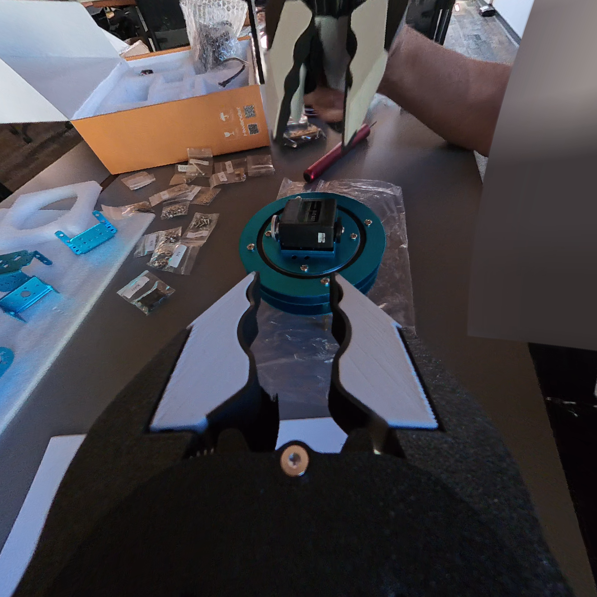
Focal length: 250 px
what is distance of pixel (x=187, y=105) to the camera
(Unit: cm)
=> 37.7 cm from the camera.
what is distance of pixel (x=5, y=127) to the camera
(Unit: cm)
=> 270.6 cm from the camera.
what is distance of pixel (x=231, y=285) to the camera
(Unit: cm)
=> 28.2 cm from the camera.
what is distance of pixel (x=38, y=437) to the camera
(Unit: cm)
=> 21.1 cm from the camera.
what is distance of pixel (x=233, y=365) to the camera
(Unit: cm)
=> 7.8 cm from the camera.
what is distance of pixel (x=229, y=172) to the camera
(Unit: cm)
=> 40.7 cm from the camera.
Estimate depth: pixel (x=467, y=115). (Unit: cm)
=> Pixel (x=467, y=115) sits about 33.2 cm away.
Estimate the true distance between pixel (x=229, y=172) and pixel (x=187, y=105). (Unit: cm)
=> About 10.5 cm apart.
